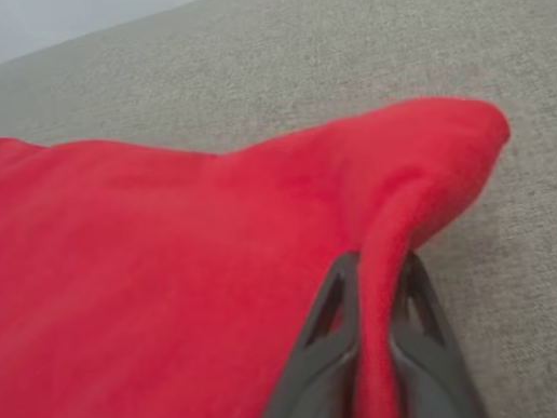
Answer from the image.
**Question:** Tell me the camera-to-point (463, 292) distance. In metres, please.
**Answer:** 0.136 m

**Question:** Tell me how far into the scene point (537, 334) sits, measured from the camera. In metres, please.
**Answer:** 0.120 m

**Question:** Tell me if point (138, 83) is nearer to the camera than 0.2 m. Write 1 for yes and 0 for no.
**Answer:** 0

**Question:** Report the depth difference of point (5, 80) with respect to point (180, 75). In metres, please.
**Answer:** 0.092 m

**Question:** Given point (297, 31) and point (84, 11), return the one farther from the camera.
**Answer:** point (84, 11)

